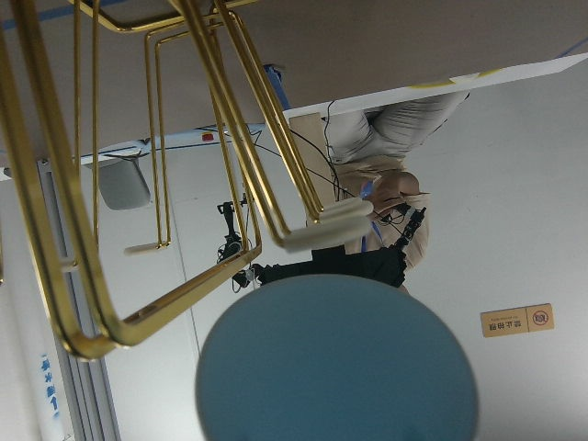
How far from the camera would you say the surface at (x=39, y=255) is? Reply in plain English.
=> The camera depth at the surface at (x=39, y=255) is 10.8 cm.
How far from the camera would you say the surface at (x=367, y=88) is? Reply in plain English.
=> The camera depth at the surface at (x=367, y=88) is 60.4 cm.
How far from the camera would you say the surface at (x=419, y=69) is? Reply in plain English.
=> The camera depth at the surface at (x=419, y=69) is 54.8 cm.
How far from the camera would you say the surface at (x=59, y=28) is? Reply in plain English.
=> The camera depth at the surface at (x=59, y=28) is 28.8 cm.
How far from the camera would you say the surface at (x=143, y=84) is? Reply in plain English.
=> The camera depth at the surface at (x=143, y=84) is 42.3 cm.
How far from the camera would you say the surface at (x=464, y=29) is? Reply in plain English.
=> The camera depth at the surface at (x=464, y=29) is 43.1 cm.
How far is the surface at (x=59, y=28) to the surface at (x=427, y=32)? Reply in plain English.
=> The distance separating the surface at (x=59, y=28) and the surface at (x=427, y=32) is roughly 32.4 cm.
